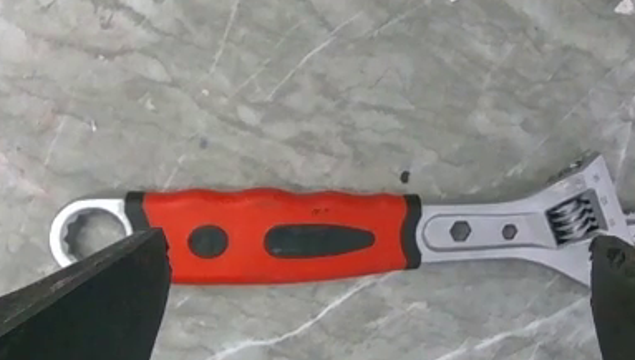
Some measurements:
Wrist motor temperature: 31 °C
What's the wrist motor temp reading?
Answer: 31 °C
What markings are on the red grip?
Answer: dark round and elongated patches
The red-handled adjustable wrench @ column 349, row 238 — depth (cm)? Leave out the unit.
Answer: 27.3
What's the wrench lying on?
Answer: a grey marbled surface
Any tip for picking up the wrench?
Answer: grip it firmly around the handle
